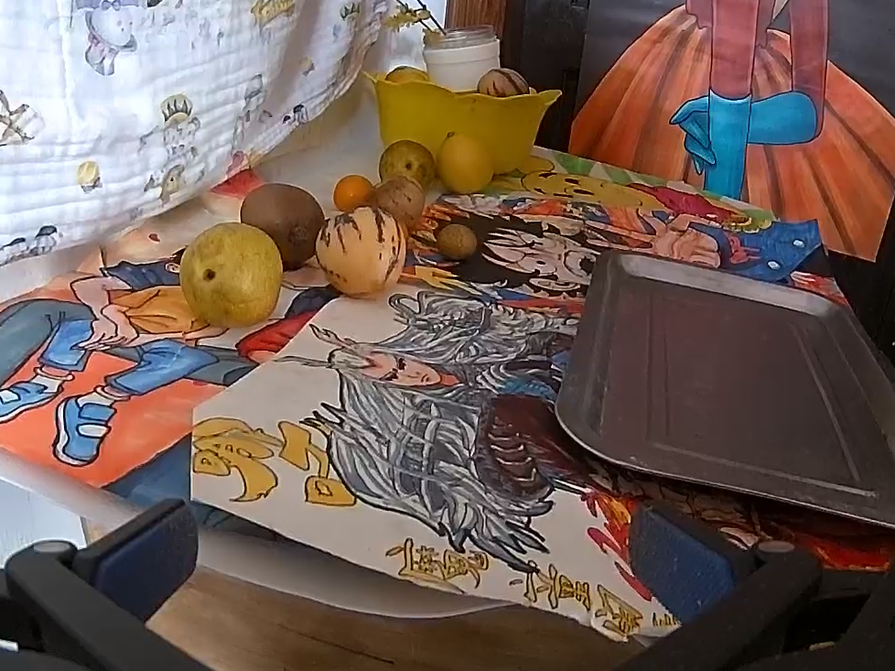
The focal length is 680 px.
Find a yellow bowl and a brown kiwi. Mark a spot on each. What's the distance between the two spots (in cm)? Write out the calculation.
Yellow bowl: pixel (419, 113), depth ~ 65.6 cm
Brown kiwi: pixel (277, 208), depth ~ 41.0 cm
Offset across the image ~ 17.2 cm
Depth offset = 65.6 - 41.0 = 24.6 cm
Total distance = sqrt(offset across the image**2 + depth offset**2) = sqrt(17.2**2 + 24.6**2) = 30.0 cm
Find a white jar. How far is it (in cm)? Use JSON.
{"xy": [460, 55], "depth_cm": 64.5}
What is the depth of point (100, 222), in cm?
33.6
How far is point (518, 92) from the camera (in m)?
0.642
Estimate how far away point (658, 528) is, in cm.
12.1
